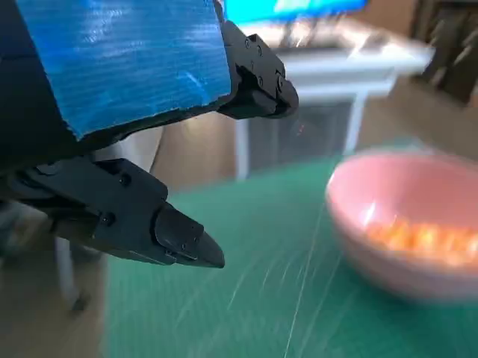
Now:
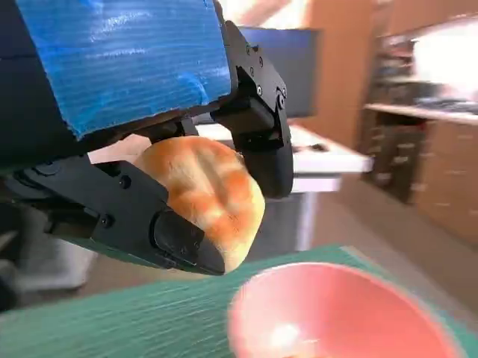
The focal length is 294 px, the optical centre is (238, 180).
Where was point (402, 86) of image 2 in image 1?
out of view
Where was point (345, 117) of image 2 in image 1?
[400, 5]
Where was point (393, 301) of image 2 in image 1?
[470, 182]
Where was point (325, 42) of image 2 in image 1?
out of view
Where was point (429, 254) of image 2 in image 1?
out of view
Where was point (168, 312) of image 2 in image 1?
[252, 200]
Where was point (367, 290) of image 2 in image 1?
[443, 174]
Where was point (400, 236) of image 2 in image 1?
[452, 139]
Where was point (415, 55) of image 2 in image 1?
out of view
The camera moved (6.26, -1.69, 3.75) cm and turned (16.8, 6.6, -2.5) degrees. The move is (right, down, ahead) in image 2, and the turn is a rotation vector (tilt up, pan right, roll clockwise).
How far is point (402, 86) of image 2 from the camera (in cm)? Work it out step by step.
Match in image 1: out of view, so can't triangulate
Estimated depth ≈ 284.1 cm
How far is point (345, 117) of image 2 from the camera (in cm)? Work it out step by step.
Match in image 1: (400, 5)
Lens distortion: small
Without the rotation = (400, 5) rotated by (-16.8, -6.6, 2.5) degrees = (348, 118)
Shift in x = 348 - 345 = 3 px, too small to triangulate
Estimated depth ≈ 328.1 cm
